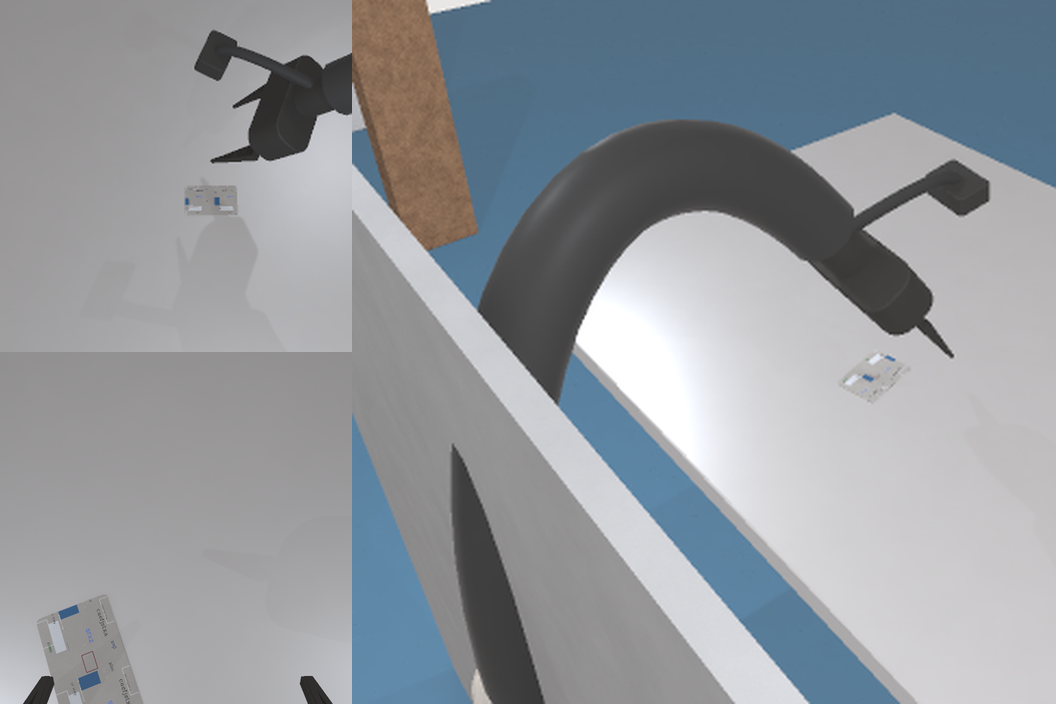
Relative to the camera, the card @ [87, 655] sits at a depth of twenty-five centimetres.
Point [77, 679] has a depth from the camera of twenty-five centimetres.
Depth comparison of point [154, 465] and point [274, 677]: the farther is point [154, 465].
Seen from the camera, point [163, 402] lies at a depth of thirty-one centimetres.
